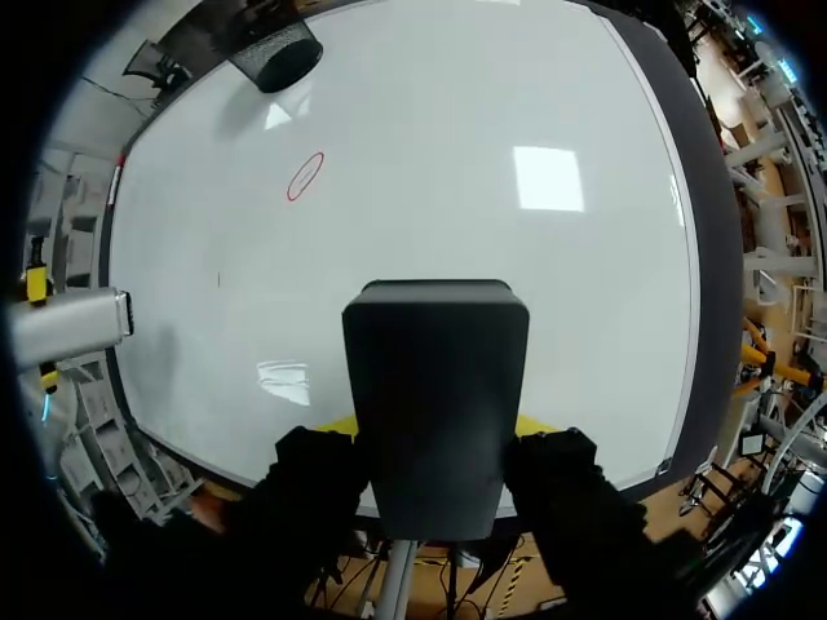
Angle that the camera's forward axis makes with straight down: 10°
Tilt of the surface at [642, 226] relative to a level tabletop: 0°
